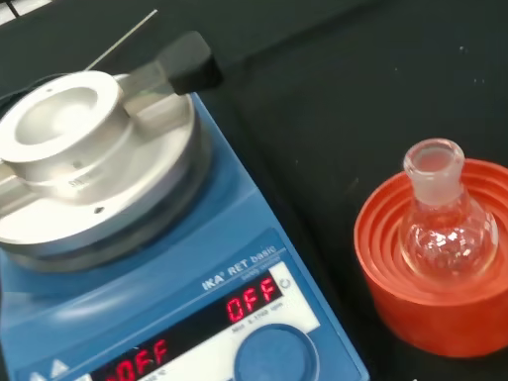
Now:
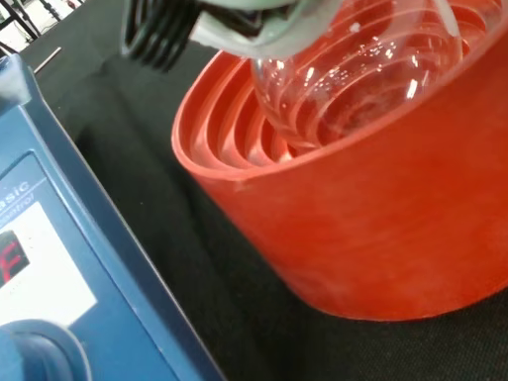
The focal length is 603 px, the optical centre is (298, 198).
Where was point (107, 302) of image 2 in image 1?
[324, 326]
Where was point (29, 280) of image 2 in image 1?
[284, 305]
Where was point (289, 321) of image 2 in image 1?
[383, 338]
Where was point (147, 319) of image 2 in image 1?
[343, 339]
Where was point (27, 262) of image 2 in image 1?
[282, 295]
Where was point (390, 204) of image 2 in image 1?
[456, 323]
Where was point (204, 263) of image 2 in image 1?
[331, 287]
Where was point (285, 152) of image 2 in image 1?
[401, 264]
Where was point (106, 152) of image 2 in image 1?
hidden
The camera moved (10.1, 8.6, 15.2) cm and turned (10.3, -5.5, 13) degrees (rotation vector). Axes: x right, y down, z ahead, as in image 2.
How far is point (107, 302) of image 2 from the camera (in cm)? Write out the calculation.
Match in image 1: (324, 326)
Lens distortion: small
Corrected for the turn = (324, 326) rotated by (-10.3, 5.5, -13) degrees = (428, 430)
Disparity in x = 428 − 107 = 321 px
Pixels from centre = 428 − 298 = 130 px
Depth = (focal length × move right − pixels from centre × move ahead) ÷ disparity = (603 × 10.1 − 130 × 15.2) ÷ 321 = (6090.3 − 1976) ÷ 321 = 4114.3 ÷ 321 = 12.8 cm
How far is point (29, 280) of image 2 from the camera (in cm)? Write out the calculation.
Match in image 1: (284, 305)
Lens distortion: small
Corrected for the turn = (284, 305) rotated by (-10.3, 5.5, -13) degrees = (381, 415)
Disparity in x = 381 − 29 = 352 px
Pixels from centre = 381 − 298 = 83 px
Depth = (focal length × move right − pixels from centre × move ahead) ÷ disparity = (603 × 10.1 − 83 × 15.2) ÷ 352 = (6090.3 − 1261.6) ÷ 352 = 4828.7 ÷ 352 = 13.7 cm
